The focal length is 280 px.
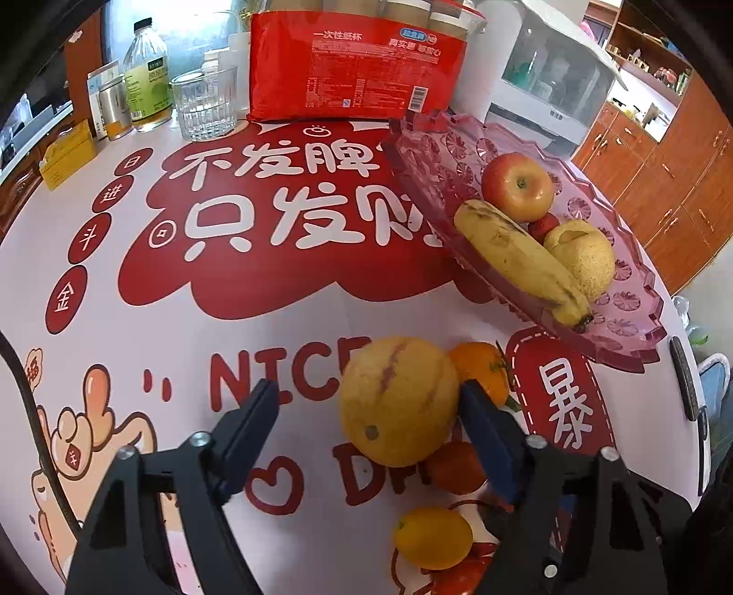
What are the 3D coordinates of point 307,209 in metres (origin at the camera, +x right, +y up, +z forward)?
(-0.045, 0.078, 0.206)

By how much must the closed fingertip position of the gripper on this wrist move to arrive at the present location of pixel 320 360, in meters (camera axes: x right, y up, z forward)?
(-0.023, 0.008, 0.017)

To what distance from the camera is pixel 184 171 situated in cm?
21.5

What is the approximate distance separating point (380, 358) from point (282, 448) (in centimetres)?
6.8

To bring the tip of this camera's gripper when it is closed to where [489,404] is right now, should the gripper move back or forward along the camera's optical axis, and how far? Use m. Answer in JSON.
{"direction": "back", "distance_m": 0.040}

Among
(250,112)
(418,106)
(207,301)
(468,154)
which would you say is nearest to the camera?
(207,301)

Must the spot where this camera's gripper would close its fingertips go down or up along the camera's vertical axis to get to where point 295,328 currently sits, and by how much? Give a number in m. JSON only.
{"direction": "up", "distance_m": 0.024}

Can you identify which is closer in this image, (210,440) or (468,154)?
(210,440)

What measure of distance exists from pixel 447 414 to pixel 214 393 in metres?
0.113

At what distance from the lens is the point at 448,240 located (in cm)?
11.2

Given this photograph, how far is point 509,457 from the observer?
0.215 feet

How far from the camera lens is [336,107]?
284mm

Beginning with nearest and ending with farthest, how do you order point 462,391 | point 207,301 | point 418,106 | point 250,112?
point 462,391
point 207,301
point 250,112
point 418,106

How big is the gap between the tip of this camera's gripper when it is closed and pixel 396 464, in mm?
42

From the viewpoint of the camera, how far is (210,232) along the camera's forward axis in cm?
18.0

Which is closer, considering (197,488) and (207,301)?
(197,488)

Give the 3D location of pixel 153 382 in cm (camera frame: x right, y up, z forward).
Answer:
(-11.8, -4.0, 12.1)

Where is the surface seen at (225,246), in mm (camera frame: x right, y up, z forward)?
(-96, 44, 175)

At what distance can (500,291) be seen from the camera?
0.345ft

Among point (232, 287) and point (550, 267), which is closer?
point (550, 267)

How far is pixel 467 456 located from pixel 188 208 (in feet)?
0.846

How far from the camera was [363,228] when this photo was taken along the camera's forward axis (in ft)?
0.671

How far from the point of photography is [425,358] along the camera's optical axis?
106 mm

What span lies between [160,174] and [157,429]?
251mm

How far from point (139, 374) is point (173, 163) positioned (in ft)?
0.765

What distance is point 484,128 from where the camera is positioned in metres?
0.233

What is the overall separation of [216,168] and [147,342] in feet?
0.599
